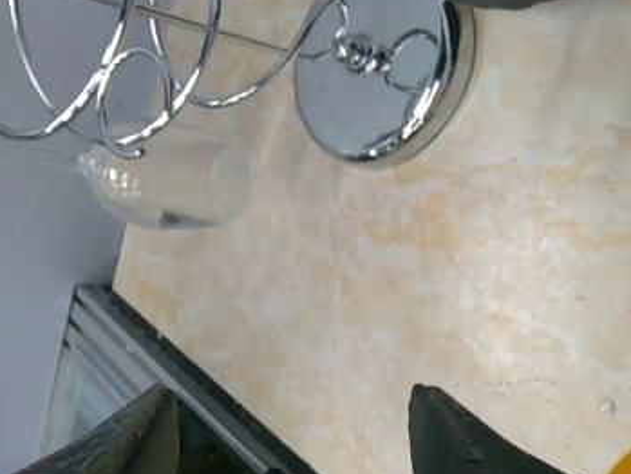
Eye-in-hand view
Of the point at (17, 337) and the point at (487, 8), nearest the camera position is the point at (487, 8).
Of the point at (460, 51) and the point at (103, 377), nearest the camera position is the point at (460, 51).
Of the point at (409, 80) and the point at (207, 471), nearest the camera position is the point at (409, 80).
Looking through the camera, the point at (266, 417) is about 58.0 cm away.
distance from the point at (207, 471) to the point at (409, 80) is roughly 36.0 cm
